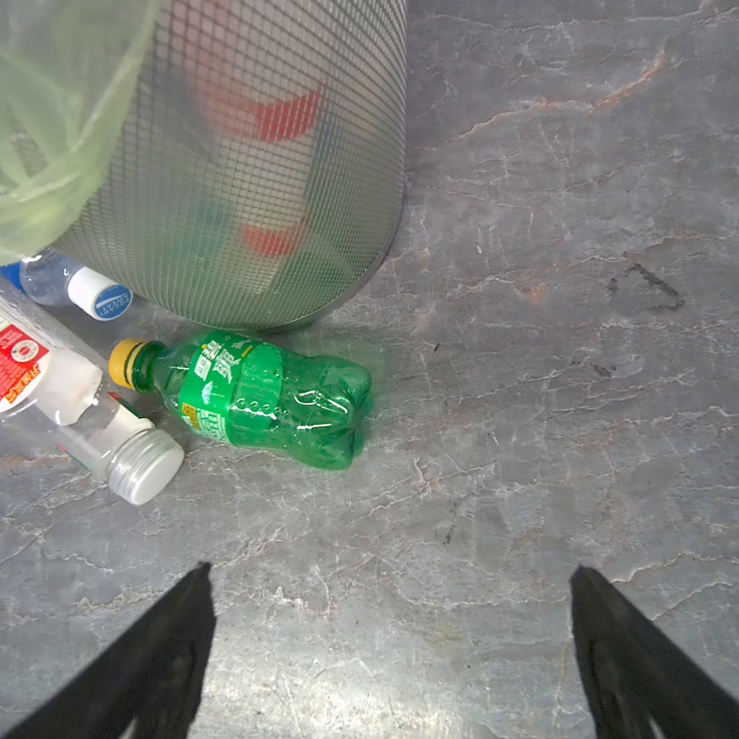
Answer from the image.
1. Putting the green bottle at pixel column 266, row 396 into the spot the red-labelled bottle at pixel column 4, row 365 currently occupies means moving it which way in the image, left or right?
Left
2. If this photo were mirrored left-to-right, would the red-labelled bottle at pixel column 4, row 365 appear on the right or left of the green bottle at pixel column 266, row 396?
Right
